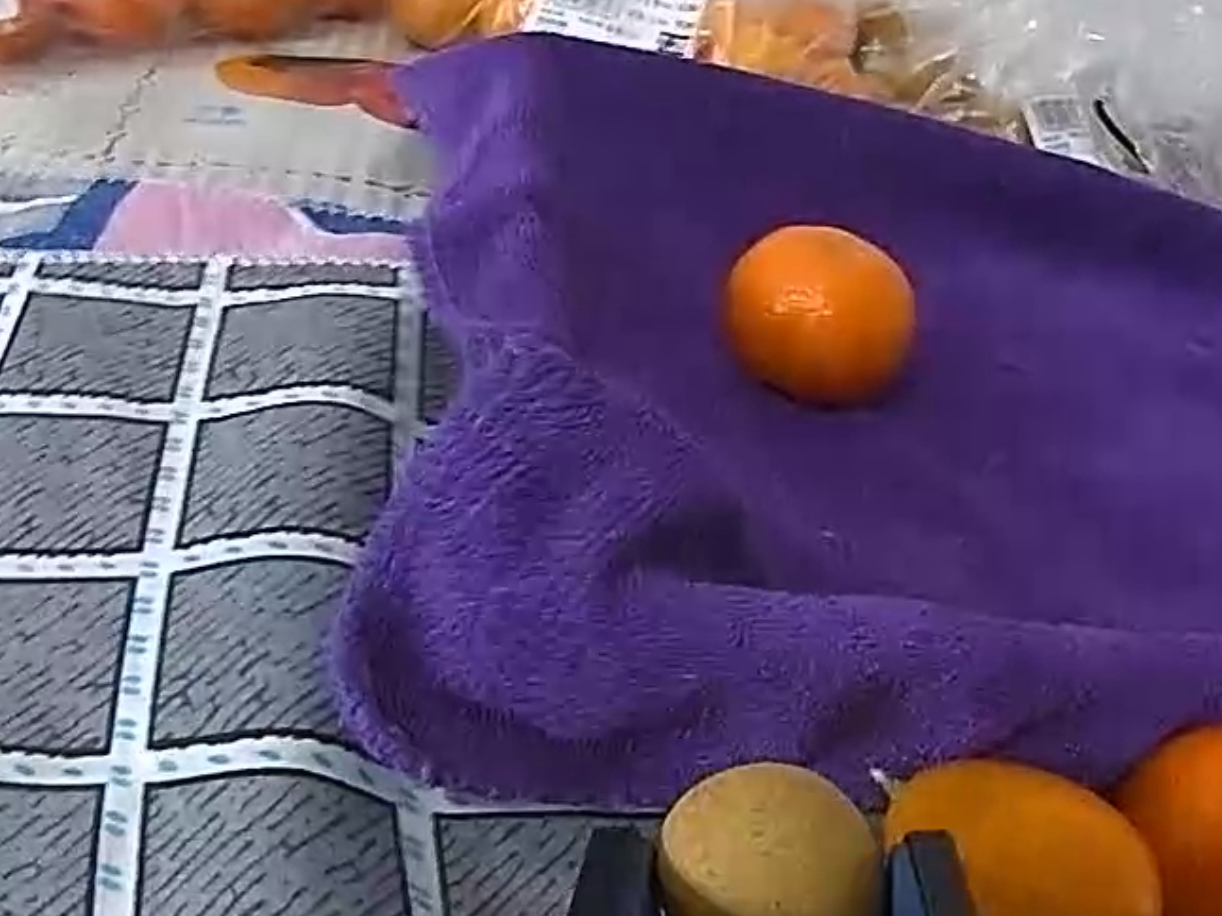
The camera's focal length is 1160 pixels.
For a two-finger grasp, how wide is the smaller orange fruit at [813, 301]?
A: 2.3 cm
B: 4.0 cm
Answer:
B: 4.0 cm
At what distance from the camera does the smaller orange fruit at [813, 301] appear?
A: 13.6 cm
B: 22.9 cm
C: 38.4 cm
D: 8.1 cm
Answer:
B: 22.9 cm
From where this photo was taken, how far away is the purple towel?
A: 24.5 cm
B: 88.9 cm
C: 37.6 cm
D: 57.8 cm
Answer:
A: 24.5 cm
